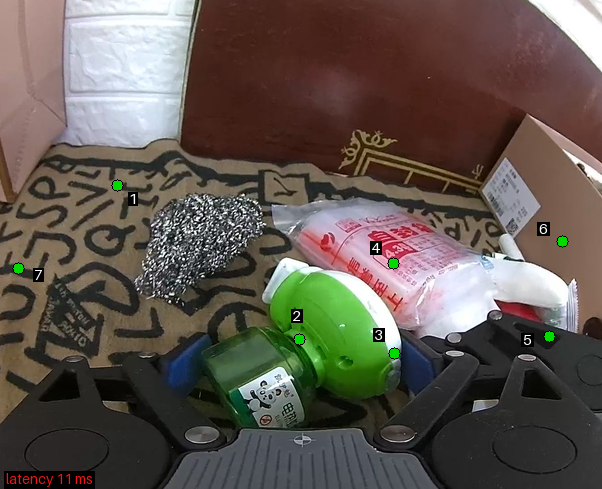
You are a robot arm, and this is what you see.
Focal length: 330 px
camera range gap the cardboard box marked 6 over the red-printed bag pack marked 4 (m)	0.07
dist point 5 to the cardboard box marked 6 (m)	0.18
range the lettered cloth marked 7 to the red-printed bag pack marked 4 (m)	0.22
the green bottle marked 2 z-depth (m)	0.13
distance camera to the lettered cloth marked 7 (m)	0.15
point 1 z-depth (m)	0.22
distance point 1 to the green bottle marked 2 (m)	0.18
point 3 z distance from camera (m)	0.12
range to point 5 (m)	0.12
